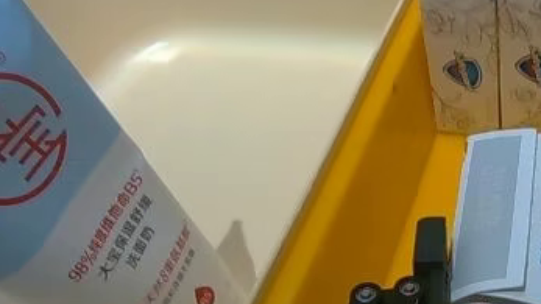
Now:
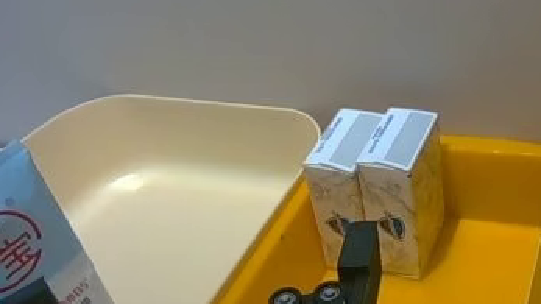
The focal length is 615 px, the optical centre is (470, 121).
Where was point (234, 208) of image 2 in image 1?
[298, 74]
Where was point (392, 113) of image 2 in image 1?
out of view
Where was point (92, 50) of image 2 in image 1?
out of view
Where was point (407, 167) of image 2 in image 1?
out of view
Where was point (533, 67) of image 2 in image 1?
out of view
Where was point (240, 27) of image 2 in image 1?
out of view
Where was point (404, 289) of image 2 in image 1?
out of view
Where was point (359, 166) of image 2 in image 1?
out of view
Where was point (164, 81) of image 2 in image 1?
out of view
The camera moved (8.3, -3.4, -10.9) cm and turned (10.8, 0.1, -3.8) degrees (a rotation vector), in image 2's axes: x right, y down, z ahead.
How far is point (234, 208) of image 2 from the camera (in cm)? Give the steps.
Same point in image 1: (298, 74)
Lens distortion: small
Corrected for the turn = (298, 74) rotated by (-10.8, -0.1, 3.8) degrees = (296, 179)
Parallax in x = 296 − 234 = 62 px
Pixels from centre = 296 − 470 = -174 px
Depth = (focal length × move right − pixels from centre × move ahead) / parallax = (615 × 8.3 − (-174) × (-10.9)) / 62 = (5104.5 − 1896.6) / 62 = 3207.9 / 62 = 51.7 cm
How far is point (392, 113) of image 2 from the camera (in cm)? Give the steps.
Same point in image 1: out of view, so can't triangulate
Estimated depth ≈ 41.2 cm
